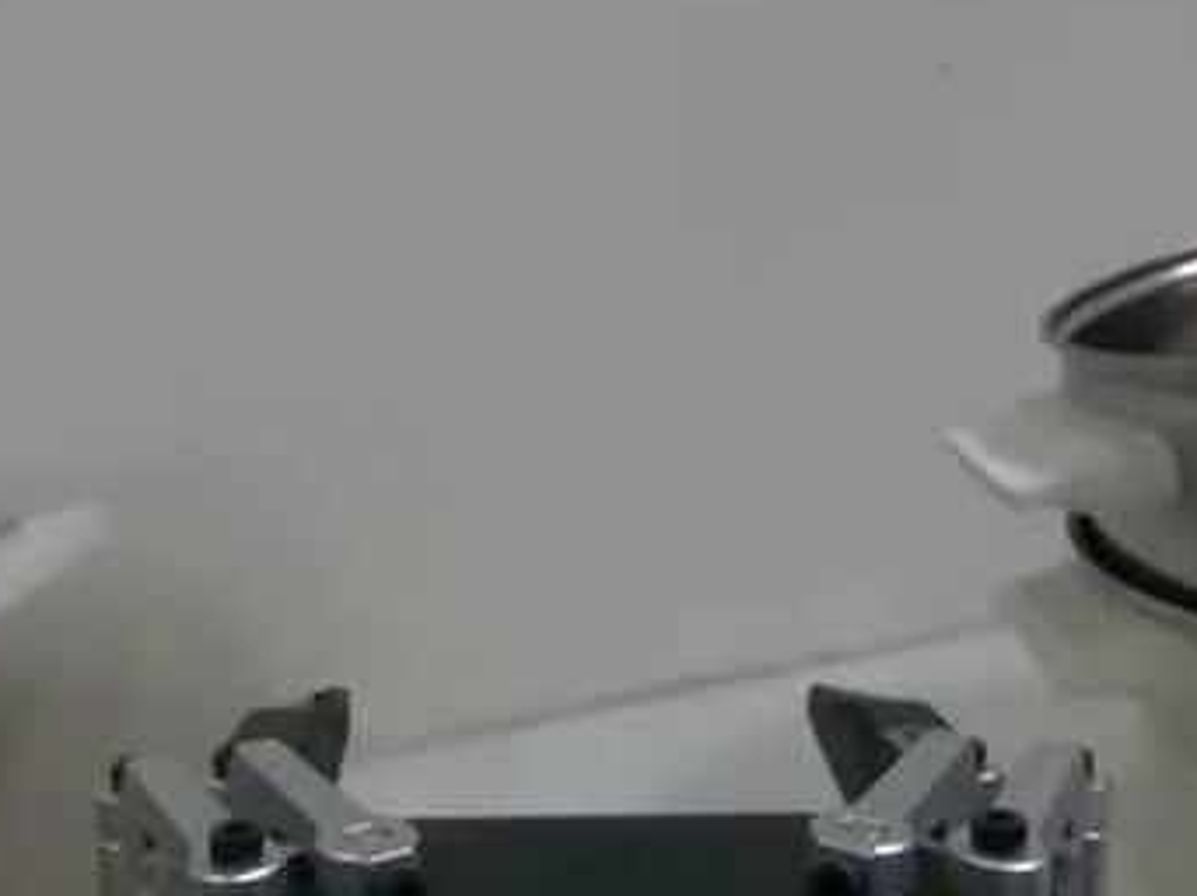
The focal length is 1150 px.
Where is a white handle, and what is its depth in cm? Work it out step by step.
Position in the image: (1065, 460)
Edge pixels: (960, 455), (1174, 455)
Span in pixels = 1174 - 960 = 214 px
Actual span ~ 6.3 cm
Distance from the camera = focal length * actual span / span in pixels = 1150 * 6.3 / 214 = 33.9 cm
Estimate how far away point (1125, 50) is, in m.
0.623
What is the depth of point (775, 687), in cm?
67.5
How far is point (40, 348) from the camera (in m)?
0.697
